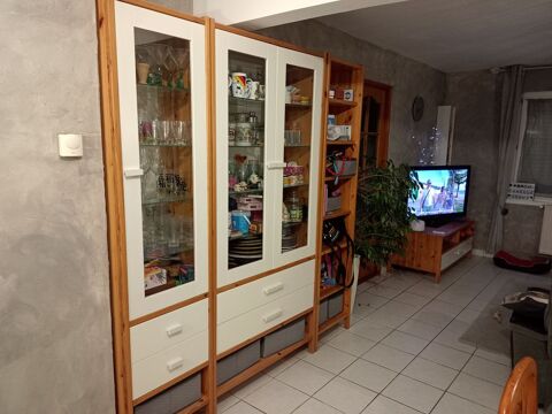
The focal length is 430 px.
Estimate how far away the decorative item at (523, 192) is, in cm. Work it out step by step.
Edge pixels: (508, 190), (534, 192)
Real size ≈ 32.6 cm
Size in the image = sqrt((534 - 508)^2 + (192 - 190)^2) = 26 px
Depth = focal length * real size / size in the image = 430 * 32.6 / 26 = 539.2 cm
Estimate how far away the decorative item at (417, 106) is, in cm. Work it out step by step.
Edge pixels: (419, 95), (416, 122)
Real size ≈ 32.4 cm
Size in the image = sqrt((419 - 416)^2 + (122 - 95)^2) = 27 px
Depth = focal length * real size / size in the image = 430 * 32.4 / 27 = 516.0 cm
